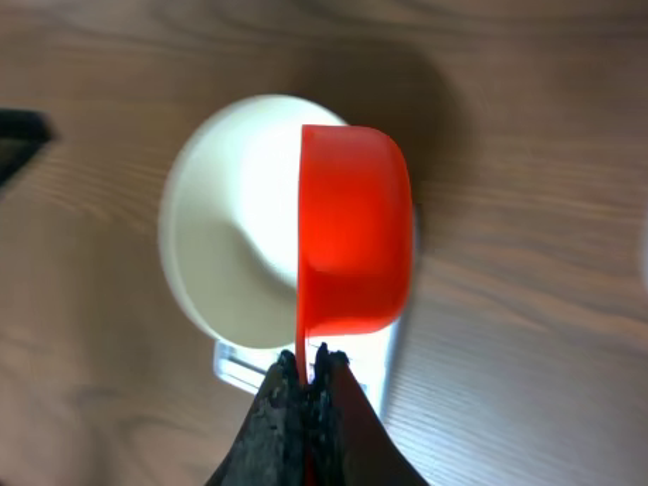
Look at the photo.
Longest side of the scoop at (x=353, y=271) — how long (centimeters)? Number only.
4.9

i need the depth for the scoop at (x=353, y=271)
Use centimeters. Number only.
9.7

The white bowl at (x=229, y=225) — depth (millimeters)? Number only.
372

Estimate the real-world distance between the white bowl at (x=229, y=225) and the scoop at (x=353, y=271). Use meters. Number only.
0.284

